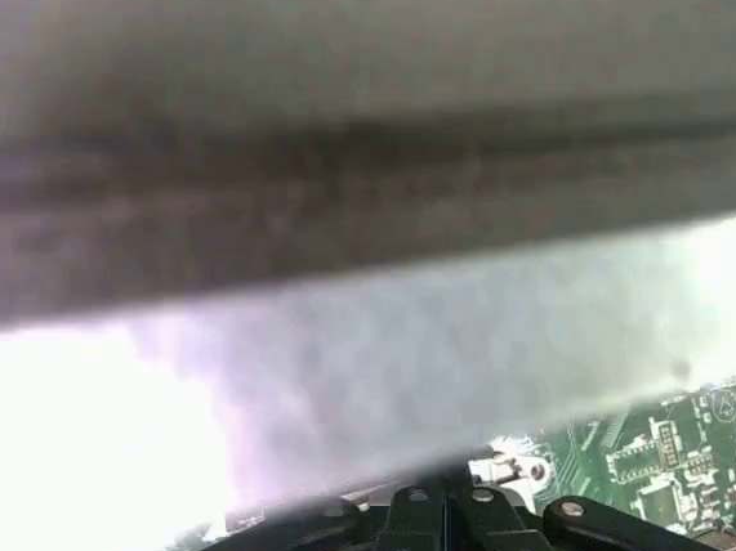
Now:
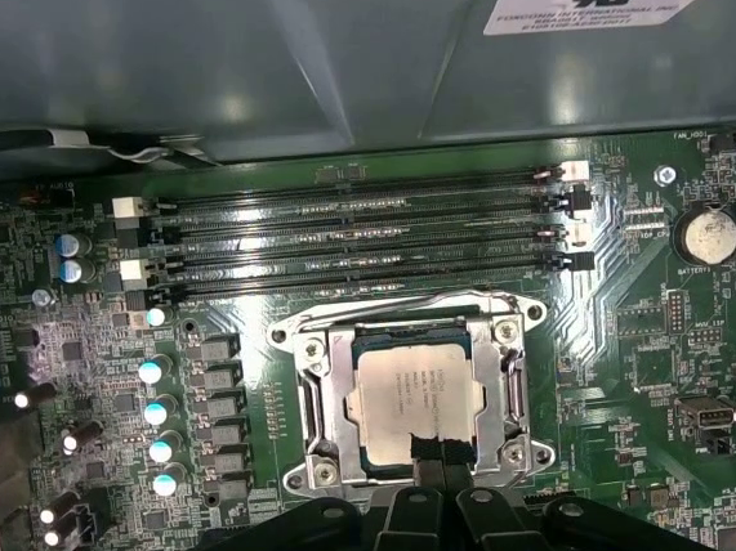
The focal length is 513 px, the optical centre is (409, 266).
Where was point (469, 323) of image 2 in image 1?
hidden
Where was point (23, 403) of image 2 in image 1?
out of view
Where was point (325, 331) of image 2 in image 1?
hidden
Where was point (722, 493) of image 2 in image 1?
out of view
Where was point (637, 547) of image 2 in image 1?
on the gripper
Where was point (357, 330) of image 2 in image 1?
hidden
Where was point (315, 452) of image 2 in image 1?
out of view
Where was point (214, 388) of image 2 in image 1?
out of view
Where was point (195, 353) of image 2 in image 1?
out of view
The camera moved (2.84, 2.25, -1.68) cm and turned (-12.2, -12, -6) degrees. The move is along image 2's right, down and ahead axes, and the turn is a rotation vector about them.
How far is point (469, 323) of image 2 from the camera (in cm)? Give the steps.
Match in image 1: hidden, so can't triangulate
Depth by eye: about 18.5 cm
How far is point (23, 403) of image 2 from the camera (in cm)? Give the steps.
Match in image 1: out of view, so can't triangulate
Depth by eye: about 17.5 cm
